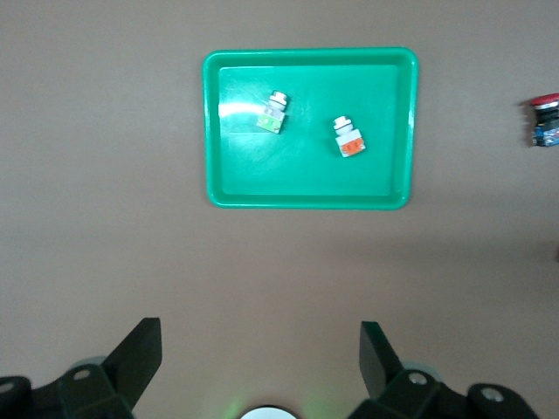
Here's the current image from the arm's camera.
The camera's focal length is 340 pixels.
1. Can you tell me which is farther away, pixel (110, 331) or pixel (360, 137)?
pixel (110, 331)
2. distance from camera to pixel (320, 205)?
about 0.573 meters
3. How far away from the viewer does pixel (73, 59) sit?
about 0.566 meters
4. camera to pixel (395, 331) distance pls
about 0.631 meters
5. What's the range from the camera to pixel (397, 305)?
about 0.620 meters
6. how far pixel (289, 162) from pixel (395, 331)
about 0.370 meters
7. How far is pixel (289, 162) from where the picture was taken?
about 0.581 meters
